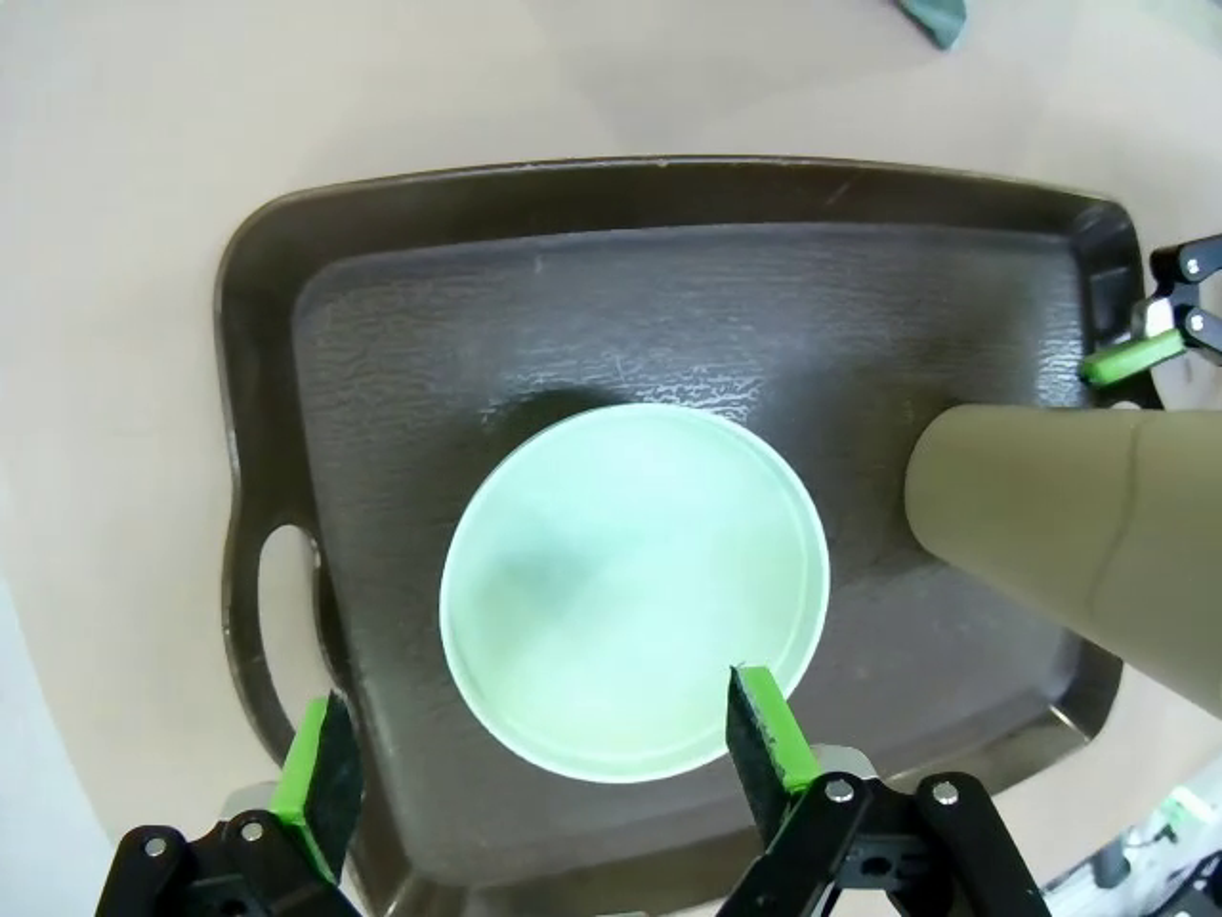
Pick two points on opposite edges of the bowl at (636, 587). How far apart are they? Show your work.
Physical span ≈ 11.4 cm
Edges: (481, 724), (779, 459)
Apparent span = √((779 - 481)² + (724 - 459)²) = 399 px
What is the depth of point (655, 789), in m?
0.27
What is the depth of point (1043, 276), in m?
0.27
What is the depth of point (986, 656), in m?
0.29
